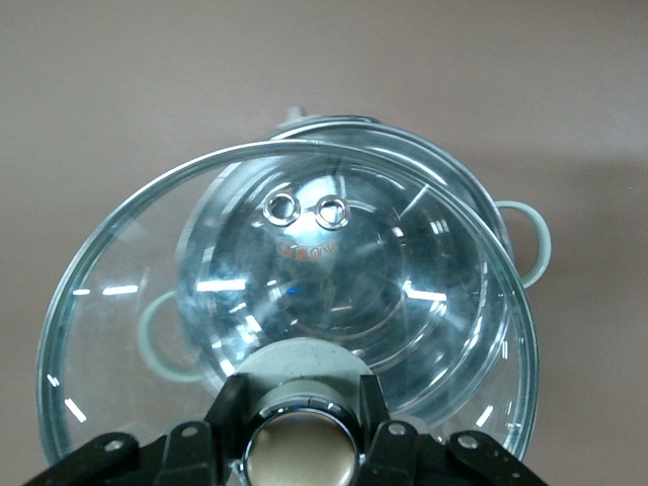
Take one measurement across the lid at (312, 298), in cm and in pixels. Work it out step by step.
True size ≈ 23.6 cm
Opposite edges: (52, 302), (524, 295)
Size in the image = √((524 - 52)² + (302 - 295)²) = 472 px
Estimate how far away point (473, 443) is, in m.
0.105
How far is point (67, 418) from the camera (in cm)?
19.2
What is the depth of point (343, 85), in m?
0.383
